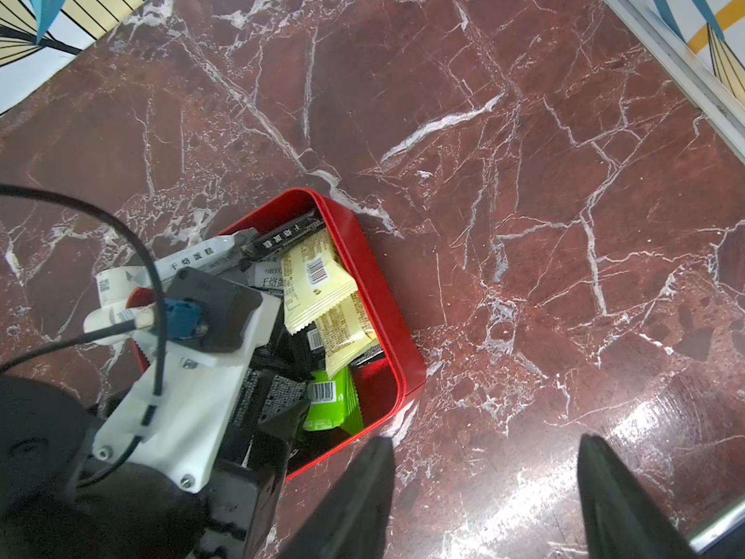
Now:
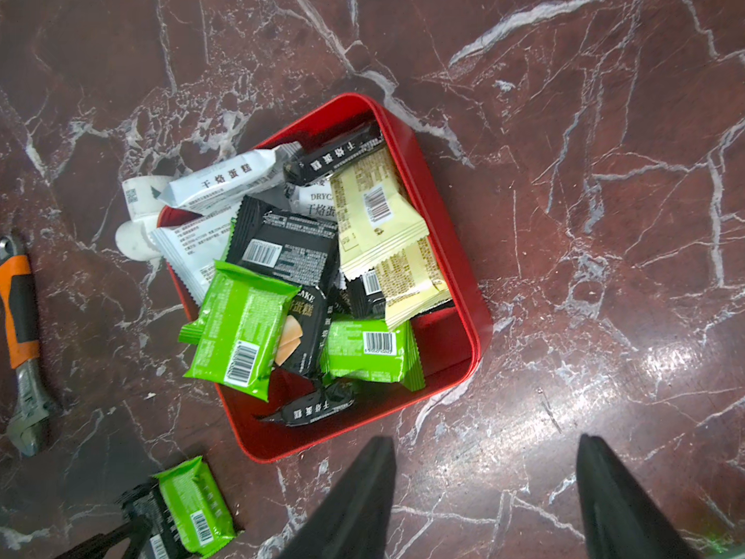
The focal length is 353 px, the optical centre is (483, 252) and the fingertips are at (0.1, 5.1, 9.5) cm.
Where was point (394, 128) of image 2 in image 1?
[333, 211]
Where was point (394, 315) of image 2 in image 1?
[333, 365]
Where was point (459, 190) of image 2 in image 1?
[392, 257]
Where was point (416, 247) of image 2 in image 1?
[351, 303]
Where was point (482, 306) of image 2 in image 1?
[416, 353]
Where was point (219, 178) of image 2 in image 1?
[185, 260]
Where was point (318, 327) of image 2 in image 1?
[268, 384]
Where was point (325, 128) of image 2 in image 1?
[276, 215]
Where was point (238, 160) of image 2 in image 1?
[202, 246]
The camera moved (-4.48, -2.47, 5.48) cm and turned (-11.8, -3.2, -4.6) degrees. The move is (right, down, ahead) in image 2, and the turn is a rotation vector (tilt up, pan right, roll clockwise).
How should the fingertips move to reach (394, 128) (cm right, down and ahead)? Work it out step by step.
Match in image 1: (333, 211)
Lens distortion: small
Corrected for the turn = (333, 211) rotated by (11.8, 3.2, 4.6) degrees = (356, 125)
Parallax in x = 356 - 394 = -38 px
Pixels from centre = 356 - 483 = -127 px
Depth = (focal length × move right - pixels from centre × move ahead) / parallax = (353 × (-4.48) - (-127) × 5.48) / (-38) = (-1581.44 - (-695.96)) / (-38) = -885.48 / (-38) = 23.3 cm
Right of the camera ≈ -5.9 cm
Down from the camera ≈ -7.6 cm
Offset = (right, down, depth) - fingertips = (-5.9, -7.6, 23.3) - (0.1, 5.1, 9.5) = (-6.0, -12.7, 13.8) cm
Between the fingers? no
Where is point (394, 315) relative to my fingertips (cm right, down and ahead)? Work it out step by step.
Match in image 1: (333, 365)
Lens distortion: small, but non-square pixels can throw off triangulation
Estimated depth ≈ 23.3 cm
Right of the camera ≈ -5.9 cm
Down from the camera ≈ 3.9 cm
Offset = (right, down, depth) - fingertips = (-5.9, 3.9, 23.3) - (0.1, 5.1, 9.5) = (-6.0, -1.2, 13.8) cm
Between the fingers? no
